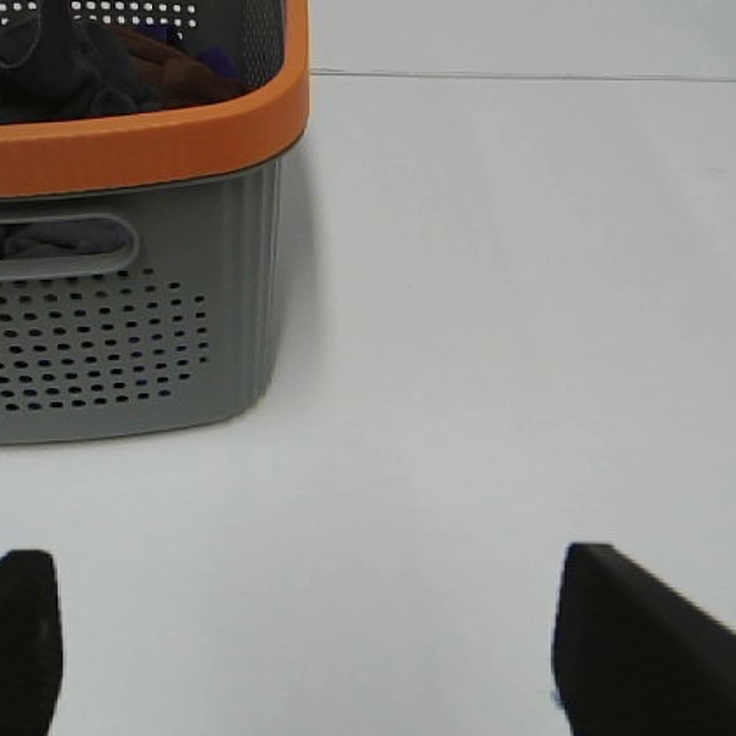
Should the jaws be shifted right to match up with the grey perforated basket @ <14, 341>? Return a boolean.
false
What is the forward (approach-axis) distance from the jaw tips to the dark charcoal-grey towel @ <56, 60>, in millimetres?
approx. 394 mm
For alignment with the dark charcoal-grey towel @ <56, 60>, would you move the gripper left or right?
left
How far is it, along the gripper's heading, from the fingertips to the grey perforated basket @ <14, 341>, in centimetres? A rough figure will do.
approx. 26 cm
